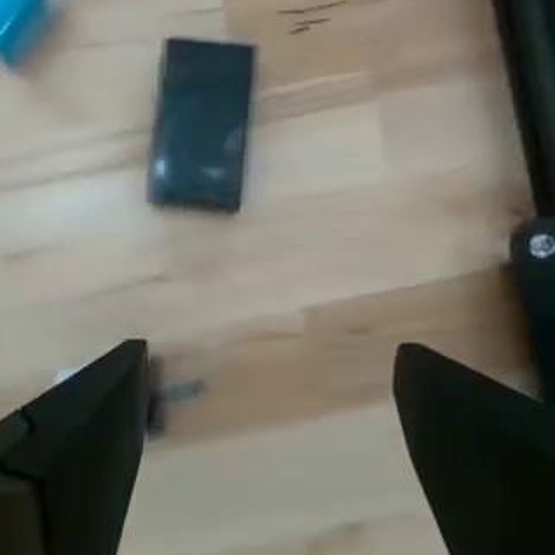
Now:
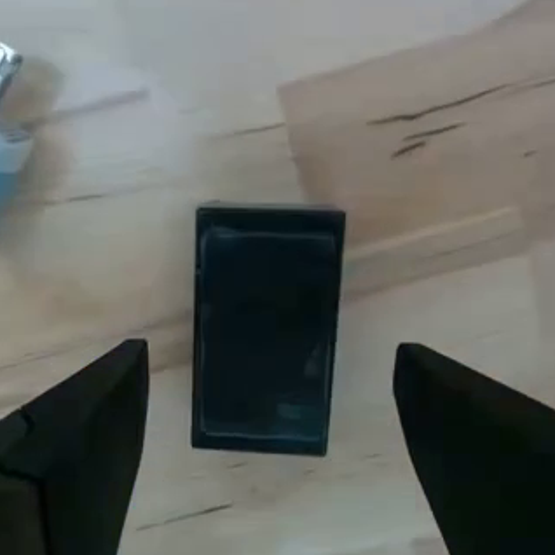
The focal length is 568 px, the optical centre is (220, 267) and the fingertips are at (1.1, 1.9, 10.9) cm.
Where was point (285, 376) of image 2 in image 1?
[210, 149]
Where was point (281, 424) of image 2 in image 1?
[205, 184]
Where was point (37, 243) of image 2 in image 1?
[55, 73]
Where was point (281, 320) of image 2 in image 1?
[212, 108]
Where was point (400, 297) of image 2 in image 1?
[294, 124]
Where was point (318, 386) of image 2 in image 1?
[233, 156]
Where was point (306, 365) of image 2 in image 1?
[226, 141]
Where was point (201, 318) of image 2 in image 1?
[164, 104]
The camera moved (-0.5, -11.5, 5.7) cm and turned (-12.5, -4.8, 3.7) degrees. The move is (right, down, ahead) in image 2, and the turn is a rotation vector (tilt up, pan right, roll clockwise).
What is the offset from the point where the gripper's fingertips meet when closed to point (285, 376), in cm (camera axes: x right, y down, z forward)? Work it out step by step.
In image 1: (210, 149)
Lens distortion: small
Corrected for the turn = (210, 149) rotated by (12.5, 4.8, -3.7) degrees = (246, 10)
Shift in y = 10 - 376 = -366 px
Pixels from centre = 10 - 267 = -257 px
Depth = (focal length × move down - pixels from centre × move ahead) / shift = (568 × (-11.5) - (-257) × 5.7) / (-366) = (-6532 - (-1464.9)) / (-366) = -5067.1 / (-366) = 13.8 cm
Right of the camera = (x - centre x) × depth / focal length = (285 - 220) × 13.8 / 568 = 1.6 cm
Down from the camera = (y - centre y) × depth / focal length = (376 - 267) × 13.8 / 568 = 2.6 cm
From the fingertips = (right, down, depth) - fingertips = (1.6, 2.6, 13.8) - (1.1, 1.9, 10.9) = (0.5, 0.7, 2.9) cm
Would closing now pinch that exact spot? no
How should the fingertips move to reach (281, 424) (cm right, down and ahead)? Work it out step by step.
In image 1: (205, 184)
Lens distortion: small
Corrected for the turn = (205, 184) rotated by (12.5, 4.8, -3.7) degrees = (243, 51)
Shift in y = 51 - 424 = -373 px
Pixels from centre = 51 - 267 = -216 px
Depth = (focal length × move down - pixels from centre × move ahead) / shift = (568 × (-11.5) - (-216) × 5.7) / (-373) = (-6532 - (-1231.2)) / (-373) = -5300.8 / (-373) = 14.2 cm
Right of the camera = (x - centre x) × depth / focal length = (281 - 220) × 14.2 / 568 = 1.5 cm
Down from the camera = (y - centre y) × depth / focal length = (424 - 267) × 14.2 / 568 = 3.9 cm
From the fingertips = (right, down, depth) - fingertips = (1.5, 3.9, 14.2) - (1.1, 1.9, 10.9) = (0.4, 2.0, 3.3) cm
Would closing now pinch that exact spot? no
